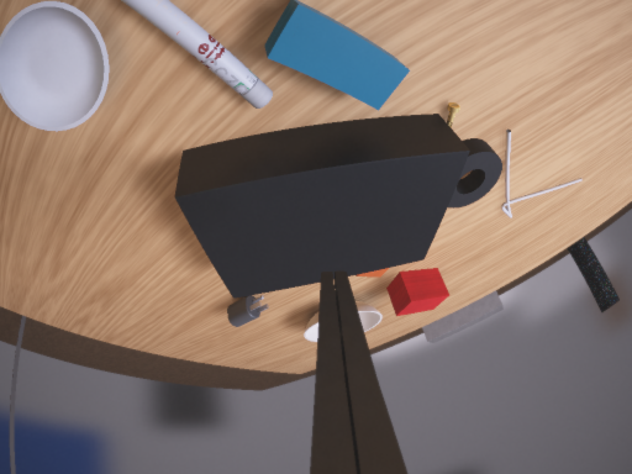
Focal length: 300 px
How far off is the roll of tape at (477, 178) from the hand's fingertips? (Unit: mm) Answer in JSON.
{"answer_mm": 206}
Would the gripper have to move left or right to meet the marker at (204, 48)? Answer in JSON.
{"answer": "left"}
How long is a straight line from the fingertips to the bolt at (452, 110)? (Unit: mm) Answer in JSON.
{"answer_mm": 156}
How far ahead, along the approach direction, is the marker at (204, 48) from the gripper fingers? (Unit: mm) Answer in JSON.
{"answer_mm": 57}
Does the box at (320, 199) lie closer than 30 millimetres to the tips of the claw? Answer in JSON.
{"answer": false}
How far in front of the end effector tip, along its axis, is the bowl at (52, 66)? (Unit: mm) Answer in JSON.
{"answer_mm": 46}
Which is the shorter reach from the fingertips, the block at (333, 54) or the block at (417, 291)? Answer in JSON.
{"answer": "block at (333, 54)"}
